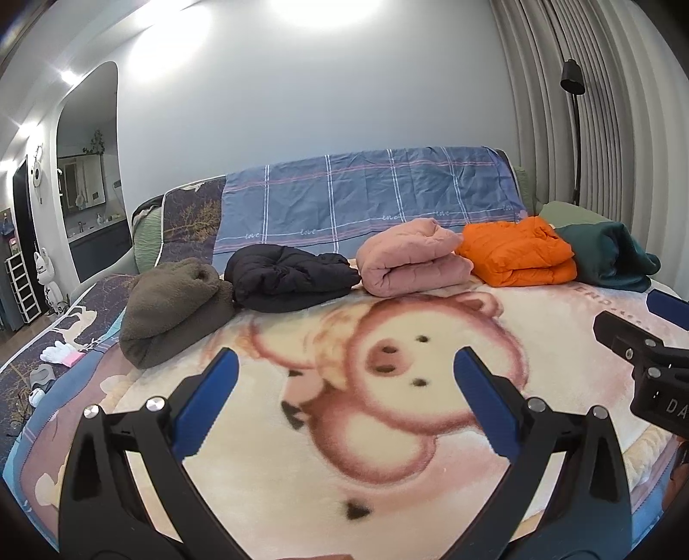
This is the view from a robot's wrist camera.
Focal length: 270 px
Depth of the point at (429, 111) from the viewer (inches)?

49.4 in

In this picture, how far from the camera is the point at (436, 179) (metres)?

1.171 m

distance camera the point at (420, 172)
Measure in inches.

46.5 in

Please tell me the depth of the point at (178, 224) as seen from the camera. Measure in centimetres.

120.6 cm

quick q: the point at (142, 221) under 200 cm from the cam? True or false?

True

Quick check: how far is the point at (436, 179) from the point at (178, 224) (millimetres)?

1341 mm

